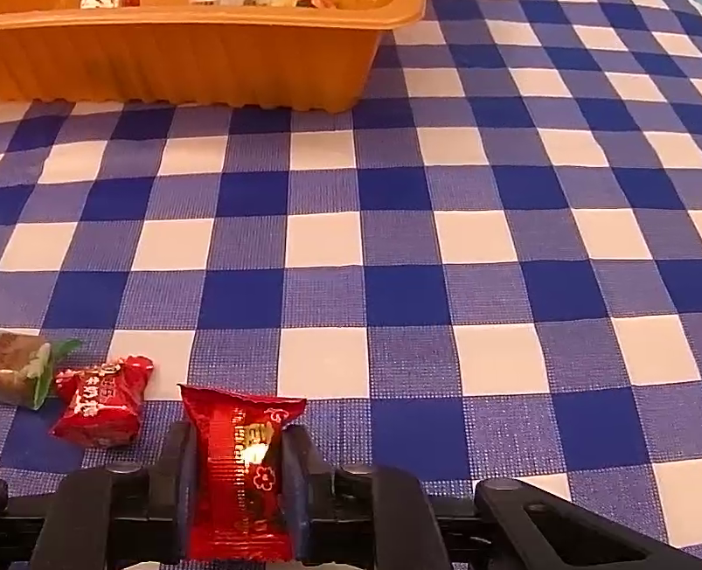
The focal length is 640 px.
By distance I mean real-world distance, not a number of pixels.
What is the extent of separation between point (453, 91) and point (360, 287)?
134mm

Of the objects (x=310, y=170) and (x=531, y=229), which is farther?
(x=310, y=170)

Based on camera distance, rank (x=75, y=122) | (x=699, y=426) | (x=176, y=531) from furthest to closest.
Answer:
(x=75, y=122) > (x=699, y=426) > (x=176, y=531)

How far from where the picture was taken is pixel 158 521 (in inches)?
3.27

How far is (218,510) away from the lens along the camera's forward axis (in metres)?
0.13

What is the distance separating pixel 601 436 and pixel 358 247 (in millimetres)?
107

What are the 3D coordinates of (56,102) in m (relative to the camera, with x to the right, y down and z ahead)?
(-0.150, -0.096, 0.305)

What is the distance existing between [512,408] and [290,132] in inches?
6.23

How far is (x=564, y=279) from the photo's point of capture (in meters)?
0.22

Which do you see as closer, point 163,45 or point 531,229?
point 531,229

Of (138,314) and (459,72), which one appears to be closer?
(138,314)

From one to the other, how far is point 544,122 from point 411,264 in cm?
11.3

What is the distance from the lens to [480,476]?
0.574 feet

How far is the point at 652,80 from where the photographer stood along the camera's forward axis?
1.046ft

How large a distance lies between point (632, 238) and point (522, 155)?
61 millimetres

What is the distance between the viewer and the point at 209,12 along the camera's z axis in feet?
0.77

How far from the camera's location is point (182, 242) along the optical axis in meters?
0.24

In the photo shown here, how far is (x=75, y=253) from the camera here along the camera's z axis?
0.23 metres

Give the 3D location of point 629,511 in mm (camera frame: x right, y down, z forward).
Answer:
(81, 63, 165)

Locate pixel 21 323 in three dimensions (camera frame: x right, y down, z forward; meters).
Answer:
(-0.116, 0.014, 0.210)

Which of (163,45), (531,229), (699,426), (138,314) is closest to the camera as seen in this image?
(699,426)

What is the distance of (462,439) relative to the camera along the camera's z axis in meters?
0.18

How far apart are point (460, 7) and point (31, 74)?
248 mm
